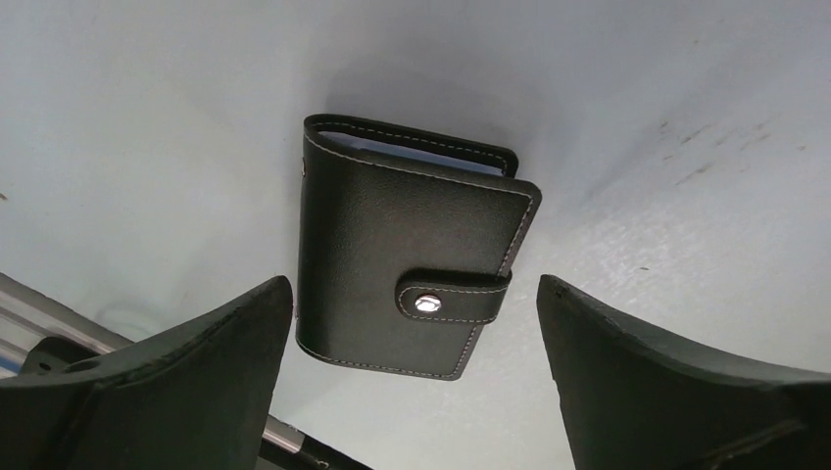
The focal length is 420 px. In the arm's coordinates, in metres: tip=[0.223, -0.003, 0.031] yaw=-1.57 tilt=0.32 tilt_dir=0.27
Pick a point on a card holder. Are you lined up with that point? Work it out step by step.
Card holder: pixel (412, 255)
Going straight down, the gripper lands at: (413, 285)
Offset right in the image ≈ 0.000 m
Offset up in the image ≈ 0.011 m
Image right, in the arm's axes = (cos(yaw), sin(yaw)) = (cos(-1.57), sin(-1.57)) = (0.001, -1.000)
Image up, in the arm's axes = (-sin(yaw), cos(yaw)) = (1.000, 0.001)
Move = offset right × image right + offset up × image up = 0.000 × (0.001, -1.000) + 0.011 × (1.000, 0.001) = (0.011, 0.000) m
New position = tip + move = (0.223, -0.003) + (0.011, 0.000) = (0.234, -0.003) m
Length of the move = √(0.011² + 0.000²) = 0.011 m
Lined up (within 0.02 m)? 0.011 < 0.02, so yes
